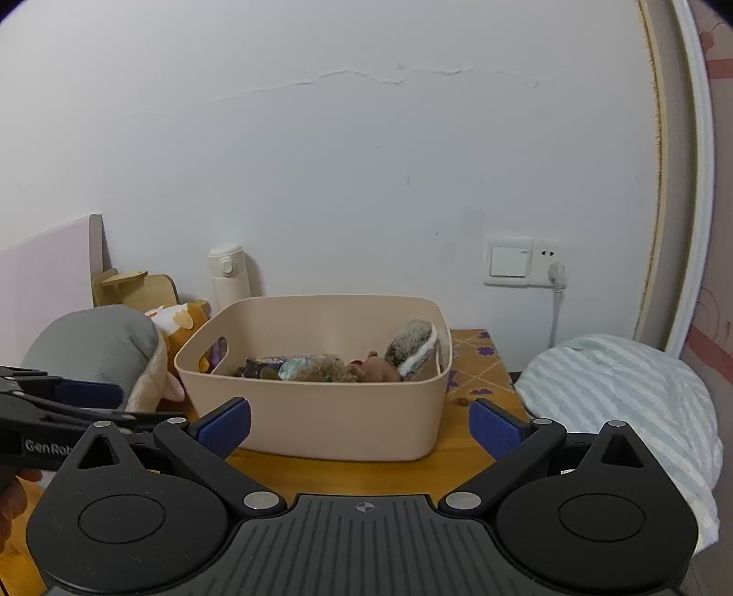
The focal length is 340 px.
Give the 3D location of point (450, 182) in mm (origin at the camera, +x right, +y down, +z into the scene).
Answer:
(140, -228, 517)

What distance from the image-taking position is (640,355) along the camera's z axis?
0.389 meters

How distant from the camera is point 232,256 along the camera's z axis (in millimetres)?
532

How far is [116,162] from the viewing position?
517 mm

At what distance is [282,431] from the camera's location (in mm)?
328

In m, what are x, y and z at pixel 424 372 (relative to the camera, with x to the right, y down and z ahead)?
(0.073, 0.061, 0.405)

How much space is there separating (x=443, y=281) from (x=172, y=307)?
0.463 meters

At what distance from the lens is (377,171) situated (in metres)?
0.519

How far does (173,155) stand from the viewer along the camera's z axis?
1.690ft

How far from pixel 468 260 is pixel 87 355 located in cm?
59.8

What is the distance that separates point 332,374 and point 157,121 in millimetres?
590

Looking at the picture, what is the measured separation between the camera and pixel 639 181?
1.522 feet

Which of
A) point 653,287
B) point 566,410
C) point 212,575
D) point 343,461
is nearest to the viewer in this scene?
point 212,575

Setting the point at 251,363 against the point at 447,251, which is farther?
the point at 447,251

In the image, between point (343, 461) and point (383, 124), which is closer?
point (343, 461)

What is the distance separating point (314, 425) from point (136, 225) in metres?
0.581

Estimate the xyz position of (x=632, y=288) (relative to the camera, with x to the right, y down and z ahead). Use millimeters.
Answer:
(565, -71, 558)

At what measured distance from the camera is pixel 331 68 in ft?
1.459

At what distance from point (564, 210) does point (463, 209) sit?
0.634 feet

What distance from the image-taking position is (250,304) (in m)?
0.483

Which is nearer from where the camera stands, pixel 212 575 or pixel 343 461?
pixel 212 575

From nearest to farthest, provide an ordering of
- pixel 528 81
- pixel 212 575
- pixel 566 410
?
pixel 212 575 < pixel 566 410 < pixel 528 81

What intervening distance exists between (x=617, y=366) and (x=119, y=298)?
0.937m
